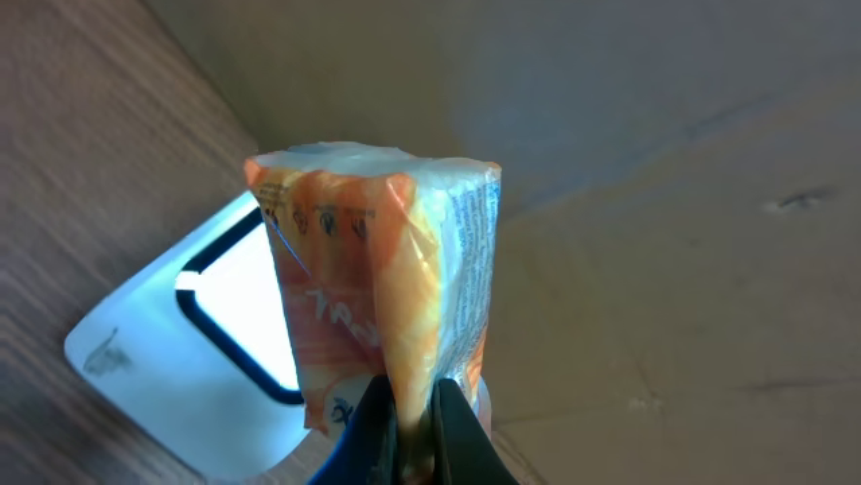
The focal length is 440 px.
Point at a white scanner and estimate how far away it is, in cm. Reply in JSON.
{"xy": [189, 357], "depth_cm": 15.4}
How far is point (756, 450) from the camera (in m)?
0.242
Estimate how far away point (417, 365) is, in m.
0.080
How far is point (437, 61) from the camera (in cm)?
20.9
